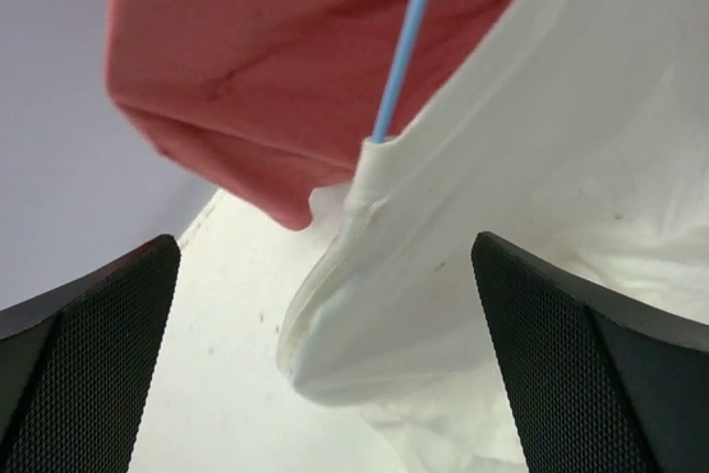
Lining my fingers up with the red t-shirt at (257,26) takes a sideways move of 57 millimetres to the left.
